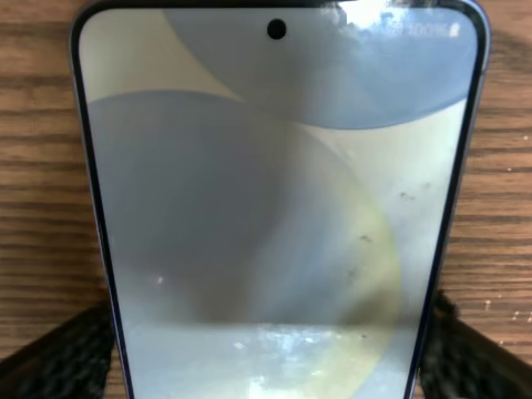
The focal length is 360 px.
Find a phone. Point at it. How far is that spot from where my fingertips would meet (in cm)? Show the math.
Where the fingertips would meet: pixel (246, 327), depth ≈ 9.5 cm
Phone: pixel (277, 112), depth ≈ 6.8 cm
Ahead = object depth - fingertip depth = 6.8 - 9.5 = -2.7 cm
Right of the fingertips ≈ 0.6 cm
Down from the fingertips ≈ -5.0 cm
Straight-line distance = sqrt(ahead^2 + right^2 + down^2) = sqrt((-2.7)^2 + 0.6^2 + (-5.0)^2) = 5.7 cm
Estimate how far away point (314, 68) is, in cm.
6.5
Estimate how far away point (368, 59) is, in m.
0.064
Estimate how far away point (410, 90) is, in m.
0.066
